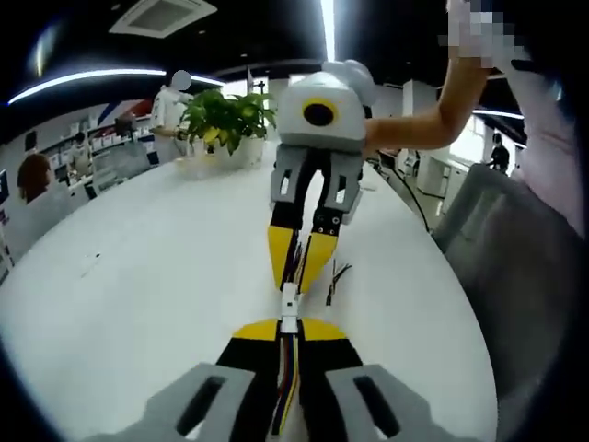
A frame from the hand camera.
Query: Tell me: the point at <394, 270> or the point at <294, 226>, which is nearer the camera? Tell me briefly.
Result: Closer: the point at <294, 226>
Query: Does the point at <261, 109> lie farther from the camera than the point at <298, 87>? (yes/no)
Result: Yes.
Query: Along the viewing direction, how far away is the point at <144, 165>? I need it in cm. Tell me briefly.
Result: Close to 208.1 centimeters.
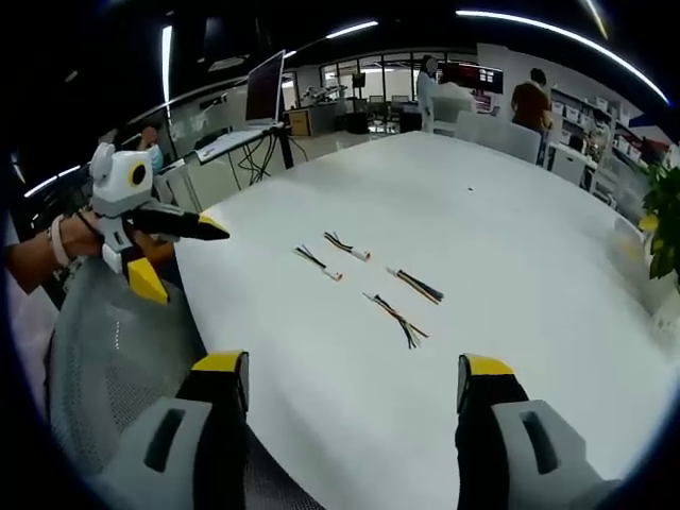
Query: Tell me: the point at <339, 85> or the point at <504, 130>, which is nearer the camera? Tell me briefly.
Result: Closer: the point at <504, 130>
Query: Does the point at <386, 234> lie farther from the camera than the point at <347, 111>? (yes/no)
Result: No.
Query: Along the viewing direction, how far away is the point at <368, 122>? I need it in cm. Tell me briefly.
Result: Close to 423.7 centimeters.
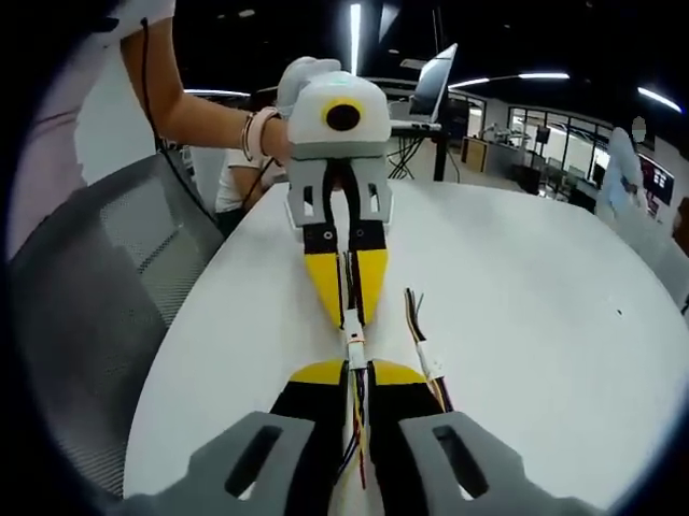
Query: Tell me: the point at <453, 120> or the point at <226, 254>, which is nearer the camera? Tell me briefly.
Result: Closer: the point at <226, 254>
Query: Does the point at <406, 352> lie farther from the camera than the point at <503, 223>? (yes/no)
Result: No.
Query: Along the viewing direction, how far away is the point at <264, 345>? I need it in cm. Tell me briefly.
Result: Close to 16.9 centimeters.
